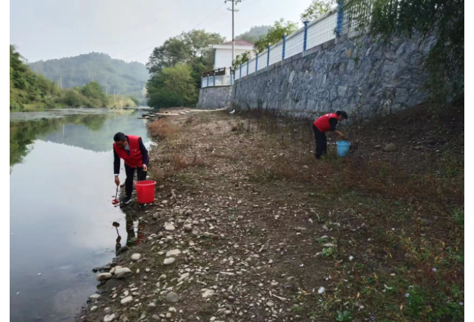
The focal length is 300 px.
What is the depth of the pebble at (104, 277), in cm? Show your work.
Edge pixels: (96, 278), (112, 274)
True size ≈ 19.6 cm
Apparent size = √((112 − 96)² + (278 − 274)²) = 16 px
Depth = focal length × true size ÷ apparent size = 300 × 19.6 ÷ 16 = 367.5 cm
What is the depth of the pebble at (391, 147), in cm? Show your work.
Edge pixels: (383, 149), (397, 147)
True size ≈ 30.6 cm
Apparent size = √((397 − 383)² + (149 − 147)²) = 14 px
Depth = focal length × true size ÷ apparent size = 300 × 30.6 ÷ 14 = 655.7 cm
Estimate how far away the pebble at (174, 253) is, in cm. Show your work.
Edge pixels: (165, 254), (180, 251)
True size ≈ 19.6 cm
Apparent size = √((180 − 165)² + (254 − 251)²) = 15 px
Depth = focal length × true size ÷ apparent size = 300 × 19.6 ÷ 15 = 392.0 cm
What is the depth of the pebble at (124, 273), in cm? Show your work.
Edge pixels: (114, 275), (131, 270)
True size ≈ 20.5 cm
Apparent size = √((131 − 114)² + (275 − 270)²) = 18 px
Depth = focal length × true size ÷ apparent size = 300 × 20.5 ÷ 18 = 341.7 cm
